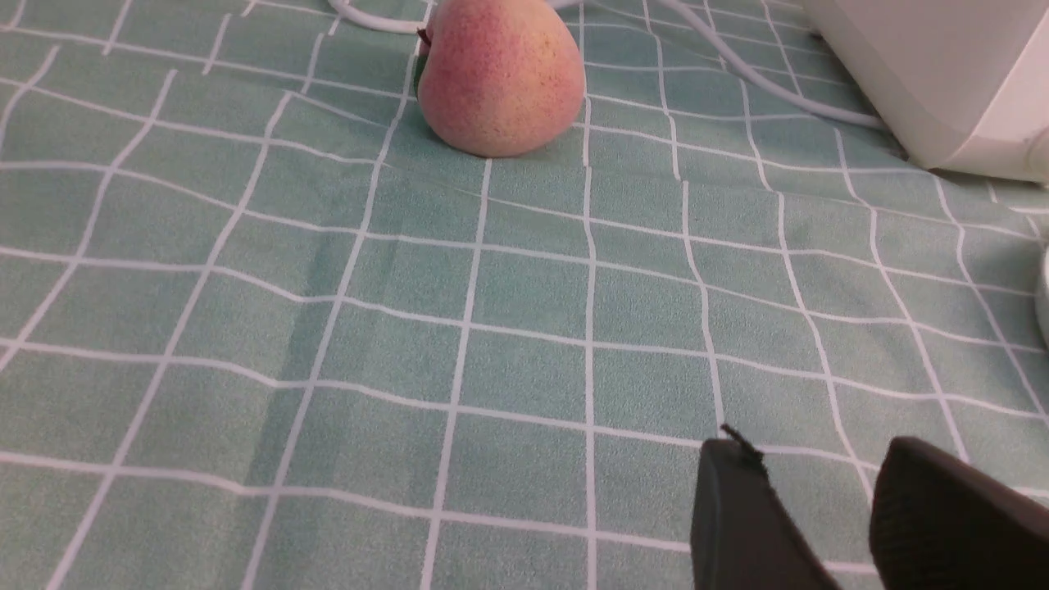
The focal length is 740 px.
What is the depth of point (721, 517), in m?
0.088
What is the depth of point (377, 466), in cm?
23.1
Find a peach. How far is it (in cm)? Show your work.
Pixel: (501, 79)
Opposite edges: (417, 79), (583, 79)
Apparent span = 583 − 417 = 166 px
Actual span ≈ 7.5 cm
Depth = focal length × actual span / apparent span = 740 × 7.5 / 166 = 33.4 cm
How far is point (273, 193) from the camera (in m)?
0.317
